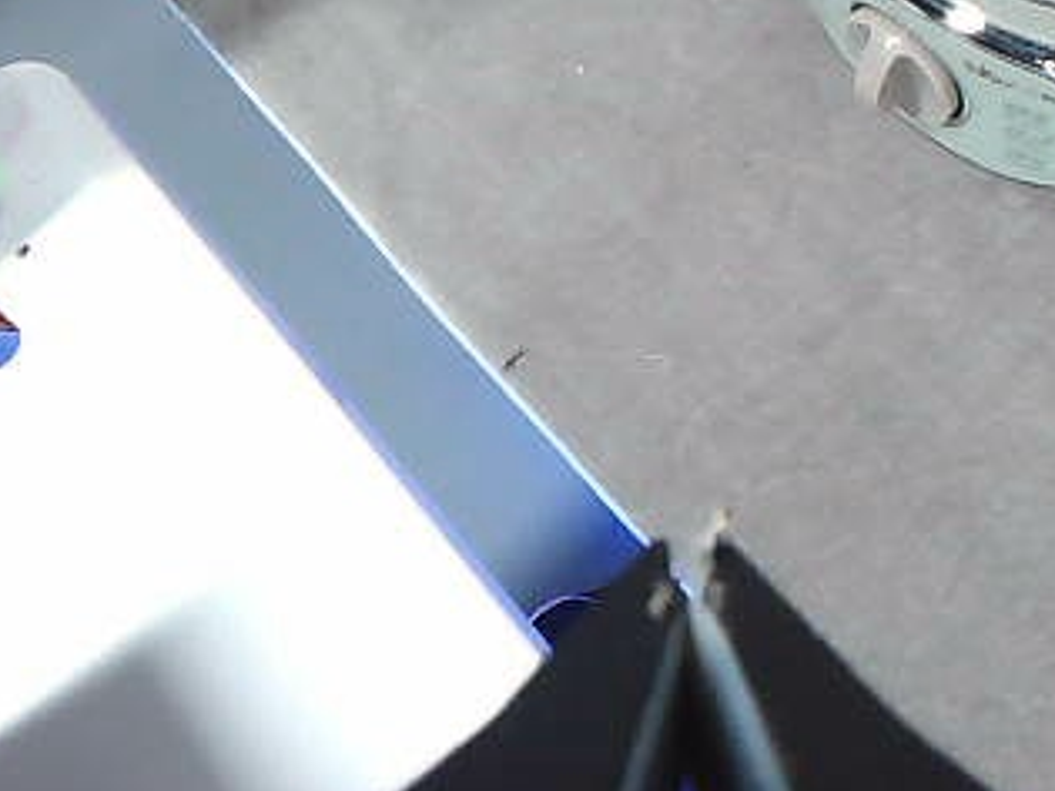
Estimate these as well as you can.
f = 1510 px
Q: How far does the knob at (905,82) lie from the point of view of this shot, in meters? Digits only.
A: 0.393
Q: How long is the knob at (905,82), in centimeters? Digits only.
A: 3.5
